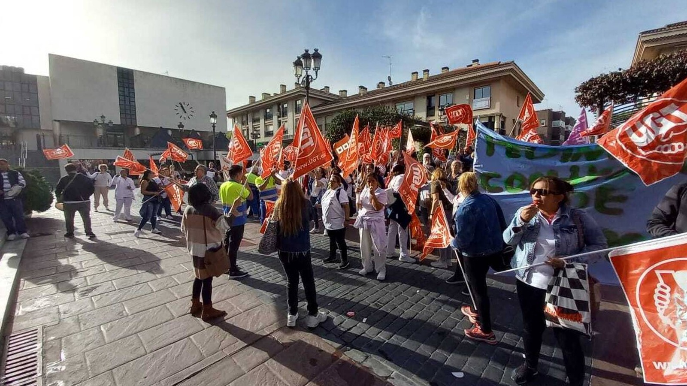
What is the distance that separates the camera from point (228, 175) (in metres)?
5.45

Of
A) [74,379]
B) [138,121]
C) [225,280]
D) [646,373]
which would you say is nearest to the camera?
[646,373]

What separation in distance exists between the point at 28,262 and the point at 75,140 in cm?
4760

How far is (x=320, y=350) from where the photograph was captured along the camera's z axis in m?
3.24

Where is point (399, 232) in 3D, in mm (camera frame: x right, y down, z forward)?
(1070, 762, 5887)

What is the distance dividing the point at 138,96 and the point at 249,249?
55.5 meters

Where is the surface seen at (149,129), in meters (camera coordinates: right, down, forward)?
(-32.00, -10.49, 50.50)

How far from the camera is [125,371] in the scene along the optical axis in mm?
2953

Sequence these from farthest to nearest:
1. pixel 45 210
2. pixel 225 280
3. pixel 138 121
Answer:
pixel 138 121, pixel 45 210, pixel 225 280

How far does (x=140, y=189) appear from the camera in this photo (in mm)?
8203

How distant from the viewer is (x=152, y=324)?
375 centimetres

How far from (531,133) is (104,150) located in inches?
1857

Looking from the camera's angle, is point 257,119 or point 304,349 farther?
point 257,119

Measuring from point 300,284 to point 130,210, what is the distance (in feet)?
28.8

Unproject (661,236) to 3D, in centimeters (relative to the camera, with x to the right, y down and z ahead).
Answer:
(278, 38, 269)

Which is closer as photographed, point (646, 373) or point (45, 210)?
point (646, 373)

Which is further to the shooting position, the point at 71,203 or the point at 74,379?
the point at 71,203

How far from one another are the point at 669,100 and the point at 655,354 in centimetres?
216

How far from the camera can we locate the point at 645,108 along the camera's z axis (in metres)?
2.68

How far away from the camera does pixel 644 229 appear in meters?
4.09

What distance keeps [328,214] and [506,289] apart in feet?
9.97

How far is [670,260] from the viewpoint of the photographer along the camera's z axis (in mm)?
1626

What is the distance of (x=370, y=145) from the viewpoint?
1080cm
